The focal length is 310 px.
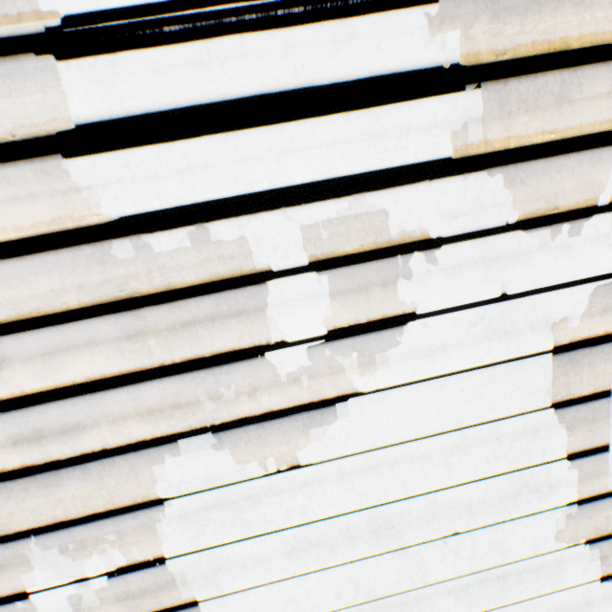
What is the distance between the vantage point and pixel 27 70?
0.78 metres

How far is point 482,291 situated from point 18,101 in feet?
4.71

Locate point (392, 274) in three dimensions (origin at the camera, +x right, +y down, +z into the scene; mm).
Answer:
(279, -100, 986)

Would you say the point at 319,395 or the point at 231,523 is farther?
the point at 231,523

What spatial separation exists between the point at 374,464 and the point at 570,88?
1.37 meters

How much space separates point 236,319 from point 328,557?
1011mm

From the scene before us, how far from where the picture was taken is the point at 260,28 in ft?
2.66

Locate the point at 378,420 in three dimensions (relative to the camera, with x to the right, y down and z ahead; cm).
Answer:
(26, 41, 109)

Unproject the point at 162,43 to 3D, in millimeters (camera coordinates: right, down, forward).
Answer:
(-373, -681, 794)

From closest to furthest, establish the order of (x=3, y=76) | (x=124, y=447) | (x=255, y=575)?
(x=3, y=76) → (x=124, y=447) → (x=255, y=575)

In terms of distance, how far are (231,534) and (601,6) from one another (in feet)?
6.76

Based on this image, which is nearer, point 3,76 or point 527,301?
point 3,76

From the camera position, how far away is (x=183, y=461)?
1045 mm

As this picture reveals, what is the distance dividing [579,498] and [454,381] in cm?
82

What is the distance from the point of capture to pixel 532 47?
0.89 meters

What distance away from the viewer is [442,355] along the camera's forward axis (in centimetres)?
106

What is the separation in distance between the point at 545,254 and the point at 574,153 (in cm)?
32

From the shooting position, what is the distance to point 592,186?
1.00 m

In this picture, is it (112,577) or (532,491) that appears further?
(532,491)

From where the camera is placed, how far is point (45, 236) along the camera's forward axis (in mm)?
859

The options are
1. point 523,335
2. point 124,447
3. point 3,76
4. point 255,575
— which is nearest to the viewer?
point 3,76

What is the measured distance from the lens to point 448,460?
1.16 metres

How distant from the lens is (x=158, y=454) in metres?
1.03
